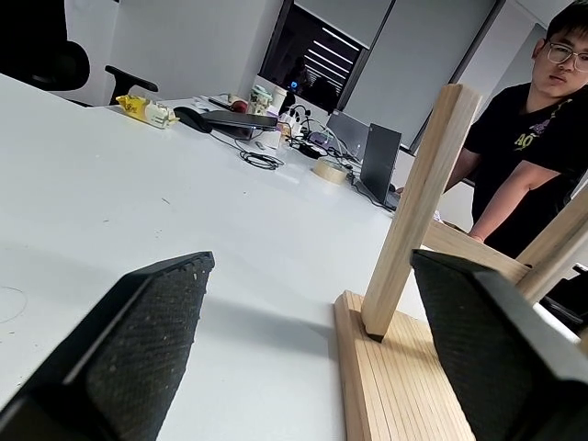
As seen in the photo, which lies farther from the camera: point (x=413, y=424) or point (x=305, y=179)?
Point (x=305, y=179)
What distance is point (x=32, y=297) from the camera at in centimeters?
17.4 centimeters
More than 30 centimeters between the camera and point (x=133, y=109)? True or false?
True
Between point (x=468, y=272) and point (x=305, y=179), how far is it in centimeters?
74.8 centimeters
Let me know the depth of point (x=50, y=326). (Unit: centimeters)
16.4 centimeters
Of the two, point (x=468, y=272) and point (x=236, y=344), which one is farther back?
Point (x=236, y=344)
